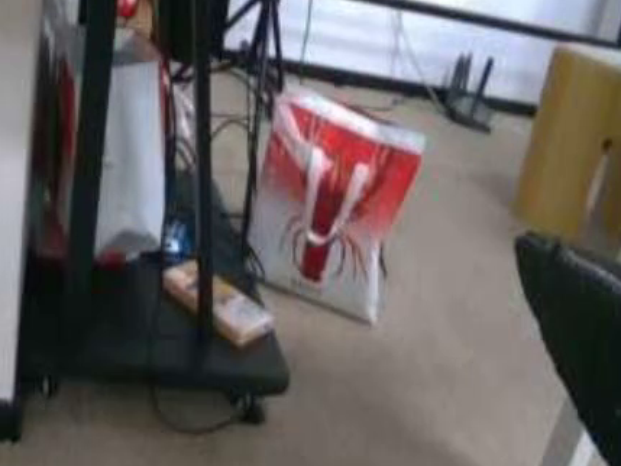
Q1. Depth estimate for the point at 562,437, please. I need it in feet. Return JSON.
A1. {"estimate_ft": 3.6}

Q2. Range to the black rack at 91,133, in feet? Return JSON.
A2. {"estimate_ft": 3.1}

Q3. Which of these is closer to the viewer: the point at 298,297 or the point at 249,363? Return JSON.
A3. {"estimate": "point at 249,363"}

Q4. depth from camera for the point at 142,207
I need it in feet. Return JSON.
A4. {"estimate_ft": 3.6}

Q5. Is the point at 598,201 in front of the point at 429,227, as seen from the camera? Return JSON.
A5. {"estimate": false}

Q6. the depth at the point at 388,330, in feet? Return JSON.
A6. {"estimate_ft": 4.9}

